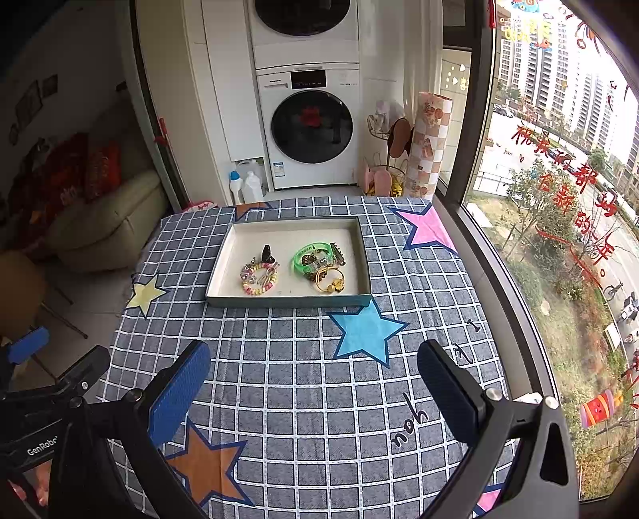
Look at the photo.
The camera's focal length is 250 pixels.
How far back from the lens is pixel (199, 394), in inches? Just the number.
12.9
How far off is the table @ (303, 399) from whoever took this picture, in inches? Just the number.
12.8
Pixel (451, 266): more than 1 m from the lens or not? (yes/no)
No.
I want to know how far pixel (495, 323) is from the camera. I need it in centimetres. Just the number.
88.0
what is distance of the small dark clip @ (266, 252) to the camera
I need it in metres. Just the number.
0.481
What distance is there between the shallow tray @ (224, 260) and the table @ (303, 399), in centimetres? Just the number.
32.6
